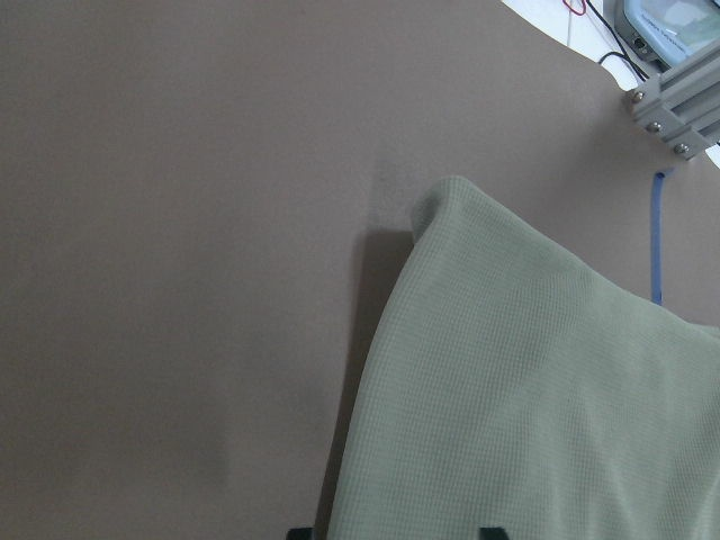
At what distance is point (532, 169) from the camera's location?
0.326 metres

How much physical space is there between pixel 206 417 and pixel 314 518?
5.6 centimetres

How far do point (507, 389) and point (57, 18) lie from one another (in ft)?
0.839

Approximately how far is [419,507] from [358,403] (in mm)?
50

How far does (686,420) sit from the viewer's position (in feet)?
1.053

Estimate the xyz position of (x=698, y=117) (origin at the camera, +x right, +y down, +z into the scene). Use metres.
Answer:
(0.243, -0.112, 0.376)

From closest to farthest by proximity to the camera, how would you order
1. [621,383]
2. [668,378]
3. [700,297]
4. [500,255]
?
[500,255], [621,383], [668,378], [700,297]

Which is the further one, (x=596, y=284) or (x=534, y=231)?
(x=596, y=284)

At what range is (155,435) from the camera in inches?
7.09

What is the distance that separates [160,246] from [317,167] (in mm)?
84

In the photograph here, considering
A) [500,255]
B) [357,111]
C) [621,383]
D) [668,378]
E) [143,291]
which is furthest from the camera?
[668,378]

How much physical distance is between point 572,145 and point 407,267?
0.193 metres

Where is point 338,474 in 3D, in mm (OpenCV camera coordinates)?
(-9, 80, 207)

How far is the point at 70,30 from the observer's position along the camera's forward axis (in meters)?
0.211

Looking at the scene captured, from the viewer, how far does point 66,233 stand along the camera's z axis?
18.7 centimetres

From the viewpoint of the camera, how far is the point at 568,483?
10.21 inches

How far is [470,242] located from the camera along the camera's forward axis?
9.47 inches

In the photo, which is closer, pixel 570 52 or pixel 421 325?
pixel 421 325

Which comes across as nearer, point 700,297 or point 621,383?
point 621,383

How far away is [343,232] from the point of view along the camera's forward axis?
0.244 meters

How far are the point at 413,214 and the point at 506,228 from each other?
4.5cm

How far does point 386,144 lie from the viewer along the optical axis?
274 millimetres

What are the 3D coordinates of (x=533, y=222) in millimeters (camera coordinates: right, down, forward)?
(103, -30, 312)
